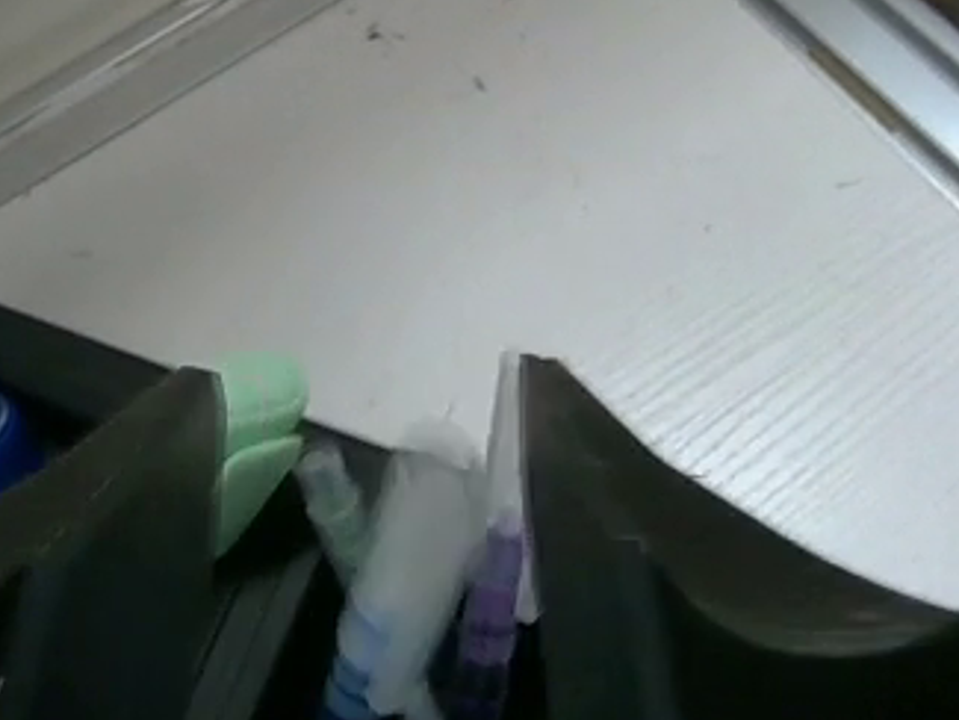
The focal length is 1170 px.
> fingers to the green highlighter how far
3.9 cm
